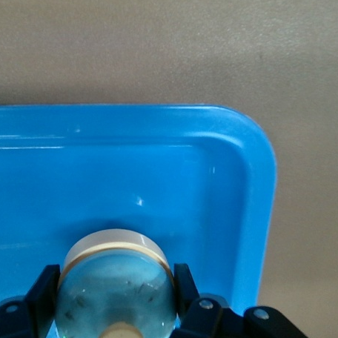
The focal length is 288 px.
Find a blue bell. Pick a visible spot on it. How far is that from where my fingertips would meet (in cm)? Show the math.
Where the fingertips would meet: pixel (116, 276), depth ≈ 16.4 cm
Blue bell: pixel (116, 289), depth ≈ 12.2 cm
Forward = object depth - fingertip depth = 12.2 - 16.4 = -4.2 cm
Right of the fingertips ≈ 0.3 cm
Down from the fingertips ≈ -1.0 cm
Distance = √(forward² + right² + down²) = √((-4.2)² + 0.3² + (-1.0)²) = 4.3 cm
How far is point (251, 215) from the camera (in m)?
0.14
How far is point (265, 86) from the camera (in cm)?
15.5
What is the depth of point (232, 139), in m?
0.13
